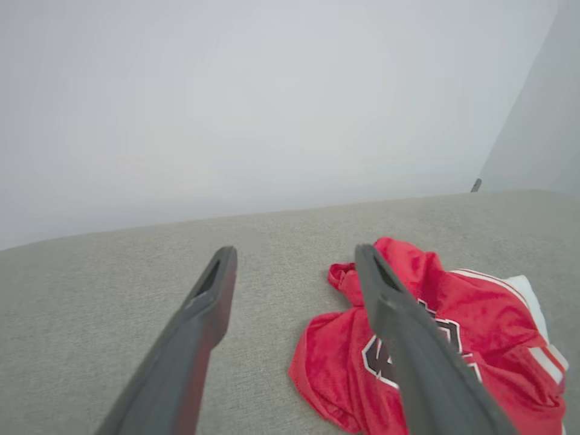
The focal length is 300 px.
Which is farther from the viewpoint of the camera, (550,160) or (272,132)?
(550,160)

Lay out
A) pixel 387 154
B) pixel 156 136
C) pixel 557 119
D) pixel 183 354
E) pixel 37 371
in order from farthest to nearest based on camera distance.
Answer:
pixel 557 119, pixel 387 154, pixel 156 136, pixel 37 371, pixel 183 354

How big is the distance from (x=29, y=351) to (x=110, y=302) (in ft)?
0.252

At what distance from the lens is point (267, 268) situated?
14.37 inches

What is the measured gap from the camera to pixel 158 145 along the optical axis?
0.484 meters

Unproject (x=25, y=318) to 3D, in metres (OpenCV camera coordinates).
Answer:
(-0.272, 0.104, 0.305)

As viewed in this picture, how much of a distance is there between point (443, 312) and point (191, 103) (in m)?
0.435

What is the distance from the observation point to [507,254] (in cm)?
40.4

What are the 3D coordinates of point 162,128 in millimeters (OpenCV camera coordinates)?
(-200, -140, 469)

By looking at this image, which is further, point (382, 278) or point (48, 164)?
point (48, 164)

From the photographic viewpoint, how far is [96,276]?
35.3 cm

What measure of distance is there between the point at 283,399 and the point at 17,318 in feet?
0.934

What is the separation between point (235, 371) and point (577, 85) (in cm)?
105.8

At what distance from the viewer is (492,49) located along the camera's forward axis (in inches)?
21.62

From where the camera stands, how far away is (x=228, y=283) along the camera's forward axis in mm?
90

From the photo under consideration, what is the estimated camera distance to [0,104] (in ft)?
1.277

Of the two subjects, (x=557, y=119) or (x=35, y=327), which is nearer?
(x=35, y=327)

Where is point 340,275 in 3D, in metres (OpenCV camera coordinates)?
(0.057, 0.065, 0.337)

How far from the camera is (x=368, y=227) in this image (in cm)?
44.5

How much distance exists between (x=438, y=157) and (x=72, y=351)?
0.730 meters

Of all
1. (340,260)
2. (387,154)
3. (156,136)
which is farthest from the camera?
(387,154)

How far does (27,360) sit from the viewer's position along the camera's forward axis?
0.270 m
